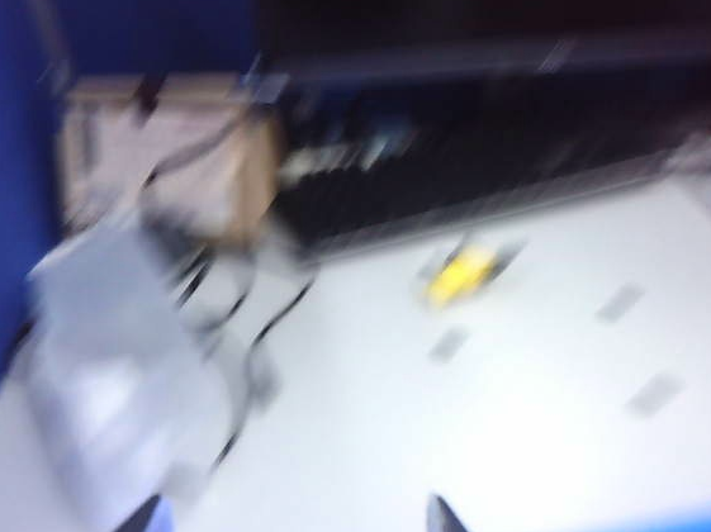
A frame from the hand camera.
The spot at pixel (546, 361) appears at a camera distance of 0.43 m.
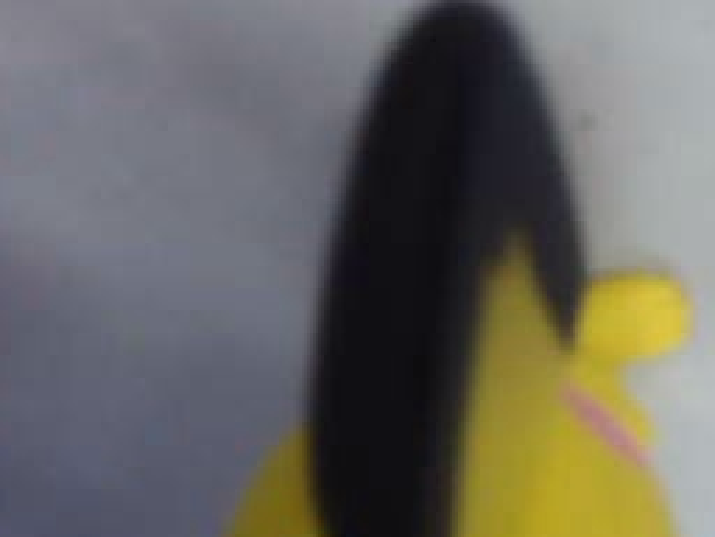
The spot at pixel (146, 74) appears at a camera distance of 0.11 m.
